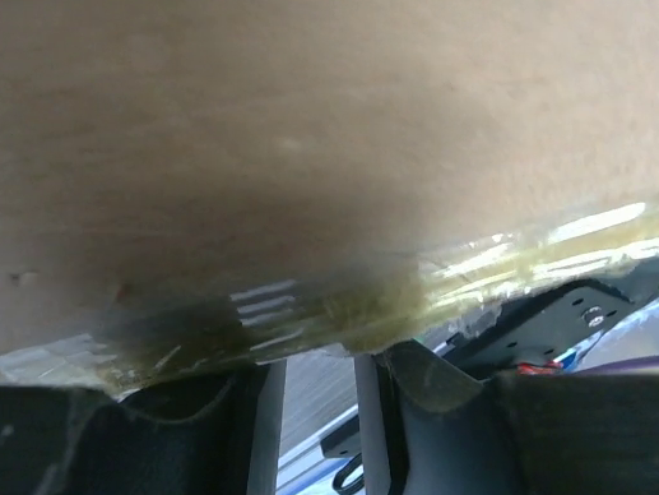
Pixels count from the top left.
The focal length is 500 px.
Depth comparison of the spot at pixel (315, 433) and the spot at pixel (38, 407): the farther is the spot at pixel (315, 433).
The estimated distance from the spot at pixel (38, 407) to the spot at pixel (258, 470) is 59 mm.
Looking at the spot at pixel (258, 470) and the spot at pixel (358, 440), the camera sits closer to the spot at pixel (258, 470).
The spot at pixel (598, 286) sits 245 mm from the camera.
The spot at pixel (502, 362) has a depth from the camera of 280 mm.
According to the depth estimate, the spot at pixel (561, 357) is 308 mm from the camera.
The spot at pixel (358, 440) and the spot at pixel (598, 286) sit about 175 mm from each other.
